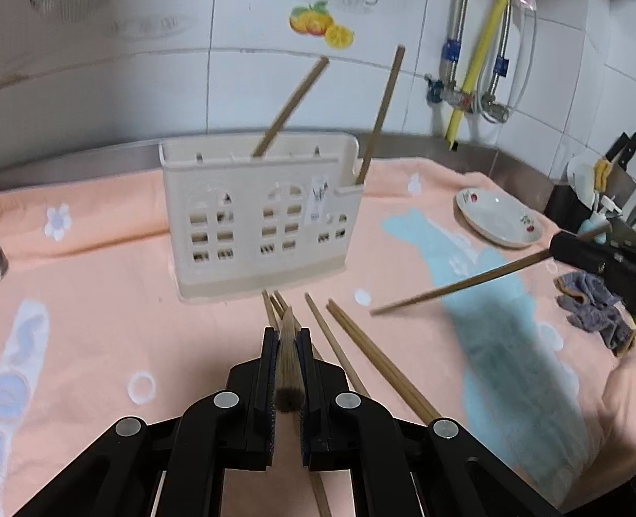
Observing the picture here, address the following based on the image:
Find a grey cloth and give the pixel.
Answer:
(596, 309)

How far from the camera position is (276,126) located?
21.9 cm

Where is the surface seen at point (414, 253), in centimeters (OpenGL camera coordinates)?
(13.5, 0.7, -42.7)

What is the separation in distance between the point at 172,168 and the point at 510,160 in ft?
2.341

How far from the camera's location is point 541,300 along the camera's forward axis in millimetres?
382

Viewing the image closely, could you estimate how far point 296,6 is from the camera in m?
0.312

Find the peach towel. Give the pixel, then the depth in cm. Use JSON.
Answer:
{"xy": [120, 321], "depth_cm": 25.1}

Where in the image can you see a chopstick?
(287,363)

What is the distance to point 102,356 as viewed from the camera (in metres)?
0.218

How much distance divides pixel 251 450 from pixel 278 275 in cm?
26.0

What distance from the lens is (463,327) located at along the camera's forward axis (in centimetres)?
32.6

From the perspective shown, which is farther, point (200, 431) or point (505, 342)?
point (505, 342)

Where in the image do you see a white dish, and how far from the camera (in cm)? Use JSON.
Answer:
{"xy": [497, 217], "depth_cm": 55.5}

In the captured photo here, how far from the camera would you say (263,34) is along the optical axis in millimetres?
321

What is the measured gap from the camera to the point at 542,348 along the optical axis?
312 mm

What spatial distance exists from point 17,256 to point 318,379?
414mm

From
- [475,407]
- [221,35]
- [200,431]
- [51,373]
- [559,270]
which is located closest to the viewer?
[200,431]

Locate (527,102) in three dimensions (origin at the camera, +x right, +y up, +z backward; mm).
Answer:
(485, 347, -539)

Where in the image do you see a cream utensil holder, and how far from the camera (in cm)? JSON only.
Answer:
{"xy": [262, 221], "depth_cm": 26.8}

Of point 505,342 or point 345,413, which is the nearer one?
point 345,413

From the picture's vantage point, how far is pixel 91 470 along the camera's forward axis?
0.136 feet

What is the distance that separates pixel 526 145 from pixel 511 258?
327 millimetres
